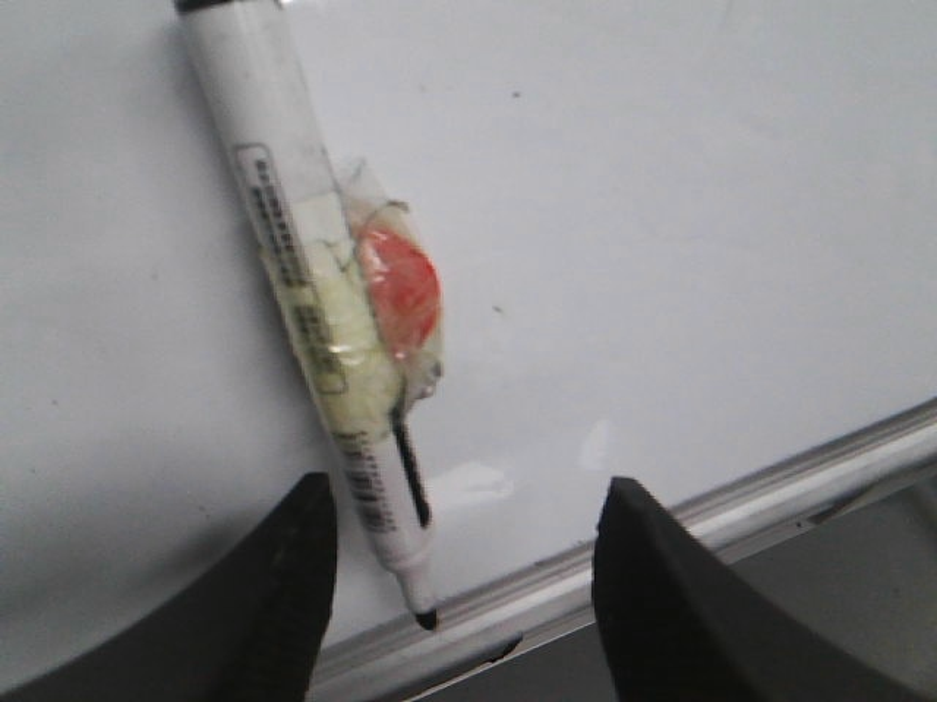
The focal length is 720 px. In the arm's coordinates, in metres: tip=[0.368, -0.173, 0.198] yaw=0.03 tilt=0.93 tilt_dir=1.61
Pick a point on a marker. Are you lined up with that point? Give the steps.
Marker: pixel (316, 322)
Spot straight below the gripper: (460, 623)
Offset right in the image ≈ -0.027 m
Offset up in the image ≈ 0.032 m
Image right, in the arm's axes = (cos(yaw), sin(yaw)) = (cos(0.03), sin(0.03)) = (1.000, 0.030)
Image up, in the arm's axes = (-sin(yaw), cos(yaw)) = (-0.030, 1.000)
Move = offset right * image right + offset up * image up = -0.027 * (1.000, 0.030) + 0.032 * (-0.030, 1.000) = (-0.028, 0.031) m
Goal = tip + move = (0.368, -0.173) + (-0.028, 0.031) = (0.340, -0.142) m
Length of the move = sqrt((-0.028)^2 + 0.031^2) = 0.042 m
Lined up (within 0.02 m)? 0.042 >= 0.02, so no
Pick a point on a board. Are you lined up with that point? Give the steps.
Board: pixel (659, 220)
Spot straight below the gripper: (460, 623)
Offset right in the image ≈ 0.043 m
Offset up in the image ≈ 0.076 m
Image right, in the arm's axes = (cos(yaw), sin(yaw)) = (cos(0.03), sin(0.03)) = (1.000, 0.030)
Image up, in the arm's axes = (-sin(yaw), cos(yaw)) = (-0.030, 1.000)
Move = offset right * image right + offset up * image up = 0.043 * (1.000, 0.030) + 0.076 * (-0.030, 1.000) = (0.041, 0.077) m
Goal = tip + move = (0.368, -0.173) + (0.041, 0.077) = (0.409, -0.096) m
Length of the move = sqrt(0.041^2 + 0.077^2) = 0.087 m
Lined up (within 0.02 m)? 0.087 >= 0.02, so no
